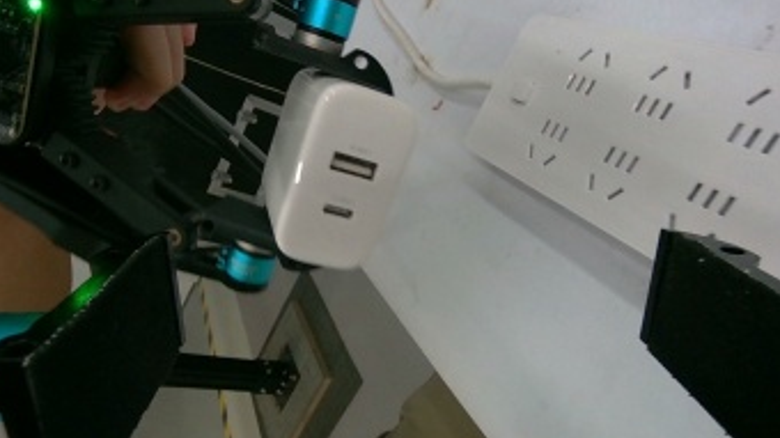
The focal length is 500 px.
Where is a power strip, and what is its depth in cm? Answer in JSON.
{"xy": [673, 134], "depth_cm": 20.3}
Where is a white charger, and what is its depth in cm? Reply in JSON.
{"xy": [342, 143], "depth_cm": 12.8}
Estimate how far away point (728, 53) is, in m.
0.193
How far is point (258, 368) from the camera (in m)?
2.140
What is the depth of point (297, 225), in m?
0.134
